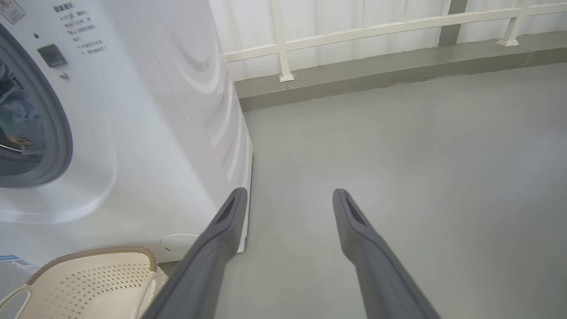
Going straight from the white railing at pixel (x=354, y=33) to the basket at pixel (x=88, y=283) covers 51.9 in.
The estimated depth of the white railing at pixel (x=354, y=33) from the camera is 39.7 in.
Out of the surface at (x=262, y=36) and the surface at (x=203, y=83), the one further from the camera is the surface at (x=262, y=36).
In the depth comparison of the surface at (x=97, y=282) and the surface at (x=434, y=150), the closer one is the surface at (x=97, y=282).
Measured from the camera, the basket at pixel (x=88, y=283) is 19.0 in away.
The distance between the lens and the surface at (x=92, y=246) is 17.8 in.
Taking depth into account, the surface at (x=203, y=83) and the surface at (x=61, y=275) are 19.8 in apart.
